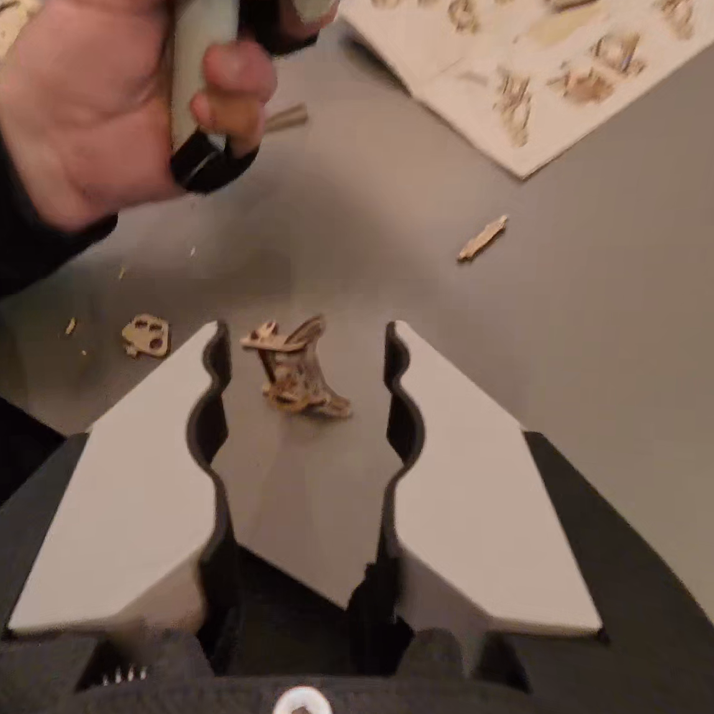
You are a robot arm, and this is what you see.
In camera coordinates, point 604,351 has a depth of 23.7 cm.
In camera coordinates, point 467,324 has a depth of 25.1 cm.
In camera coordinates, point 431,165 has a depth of 29.1 cm.
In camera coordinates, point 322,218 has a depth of 28.8 cm.
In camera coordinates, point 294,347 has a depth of 20.1 cm.
